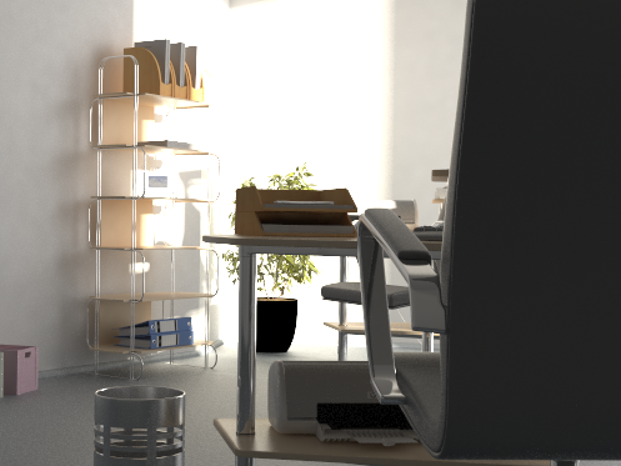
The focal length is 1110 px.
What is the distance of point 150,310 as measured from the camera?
19.2 feet

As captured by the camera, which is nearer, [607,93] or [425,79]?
[607,93]

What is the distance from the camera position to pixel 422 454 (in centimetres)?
236

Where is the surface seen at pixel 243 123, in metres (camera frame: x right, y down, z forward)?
(-0.43, -0.71, 7.09)

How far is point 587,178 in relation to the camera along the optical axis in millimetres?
1408

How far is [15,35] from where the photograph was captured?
5118mm

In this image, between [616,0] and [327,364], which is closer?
[616,0]

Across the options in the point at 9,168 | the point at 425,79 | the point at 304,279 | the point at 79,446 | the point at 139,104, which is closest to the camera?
the point at 79,446

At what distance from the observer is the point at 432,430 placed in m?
1.50

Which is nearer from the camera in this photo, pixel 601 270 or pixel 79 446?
pixel 601 270

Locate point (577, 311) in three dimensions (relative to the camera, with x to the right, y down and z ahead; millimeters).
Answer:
(338, 100, 1438)

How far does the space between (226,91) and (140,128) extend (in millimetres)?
1381

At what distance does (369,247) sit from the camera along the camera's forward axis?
1.81m

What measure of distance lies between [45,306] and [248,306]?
120 inches

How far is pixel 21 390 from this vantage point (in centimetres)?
477

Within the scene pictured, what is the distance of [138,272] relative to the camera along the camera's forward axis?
5.87m

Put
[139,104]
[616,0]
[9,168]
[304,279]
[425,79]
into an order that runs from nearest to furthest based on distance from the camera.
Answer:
[616,0] < [9,168] < [139,104] < [304,279] < [425,79]

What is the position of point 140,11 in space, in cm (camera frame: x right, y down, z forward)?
(-91, -118, 585)

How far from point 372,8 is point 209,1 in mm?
1125

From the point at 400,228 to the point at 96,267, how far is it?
397cm

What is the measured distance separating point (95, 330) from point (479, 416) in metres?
4.20

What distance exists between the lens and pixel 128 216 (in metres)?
5.69

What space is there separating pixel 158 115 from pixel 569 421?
4.76 m
